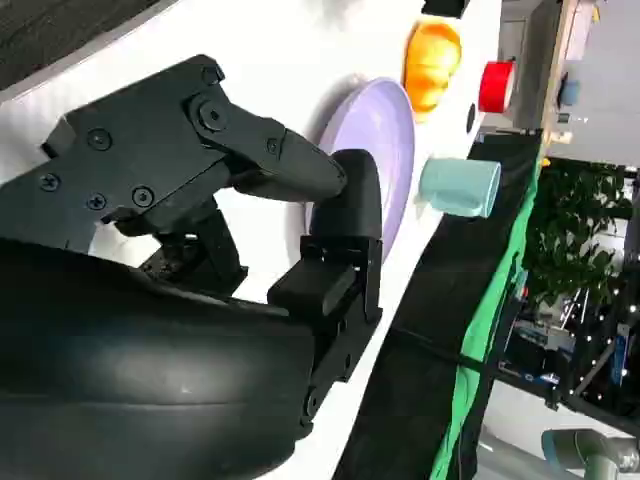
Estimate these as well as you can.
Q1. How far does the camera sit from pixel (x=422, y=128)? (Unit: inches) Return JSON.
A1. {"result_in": 20.2}

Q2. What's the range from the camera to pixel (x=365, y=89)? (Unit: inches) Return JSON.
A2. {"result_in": 11.7}

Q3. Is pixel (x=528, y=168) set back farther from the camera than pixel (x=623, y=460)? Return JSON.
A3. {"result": false}

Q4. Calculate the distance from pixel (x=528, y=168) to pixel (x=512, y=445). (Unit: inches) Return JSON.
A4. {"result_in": 47.9}

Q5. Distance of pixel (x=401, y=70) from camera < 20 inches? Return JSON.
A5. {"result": true}

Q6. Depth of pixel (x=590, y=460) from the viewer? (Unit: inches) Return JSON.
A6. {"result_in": 47.4}

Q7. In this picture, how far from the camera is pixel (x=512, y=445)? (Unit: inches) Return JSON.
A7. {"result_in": 63.7}

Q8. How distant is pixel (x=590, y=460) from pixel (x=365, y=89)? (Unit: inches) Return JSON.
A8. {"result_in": 56.9}

